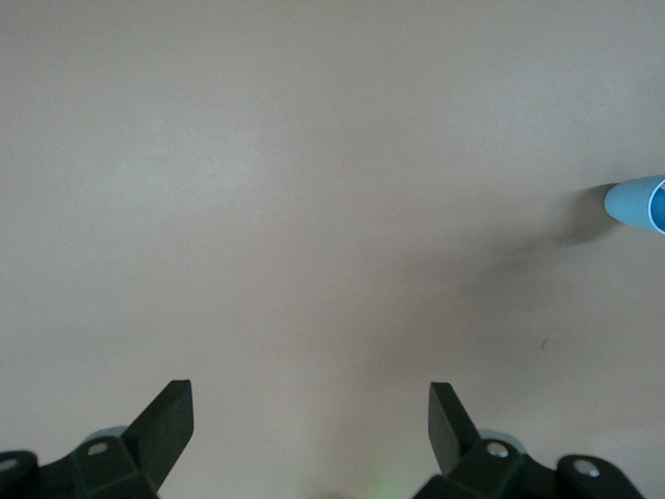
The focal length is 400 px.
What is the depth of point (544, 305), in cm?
62.8
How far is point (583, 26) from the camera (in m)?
0.553
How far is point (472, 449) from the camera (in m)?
0.111
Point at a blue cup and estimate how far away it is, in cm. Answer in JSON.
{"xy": [636, 202], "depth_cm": 51.9}
